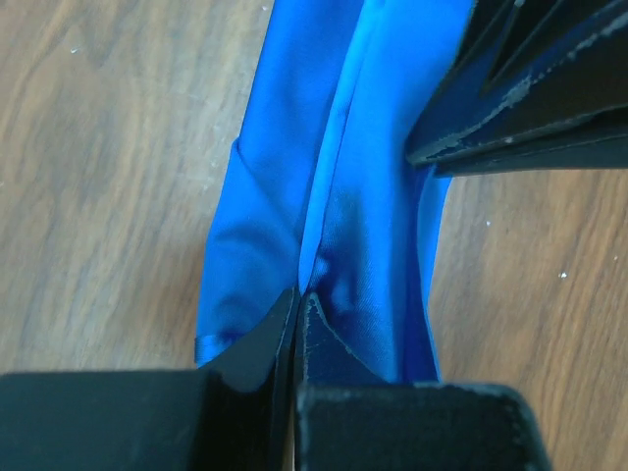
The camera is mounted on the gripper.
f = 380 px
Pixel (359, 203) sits 14.4 cm from the camera.
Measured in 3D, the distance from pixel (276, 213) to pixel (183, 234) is 3.7 cm.
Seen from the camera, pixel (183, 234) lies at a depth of 14.7 cm.
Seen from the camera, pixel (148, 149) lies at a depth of 14.3 cm.
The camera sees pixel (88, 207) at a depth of 14.0 cm.
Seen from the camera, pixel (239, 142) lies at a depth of 14.4 cm.
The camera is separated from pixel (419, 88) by 14.9 cm.
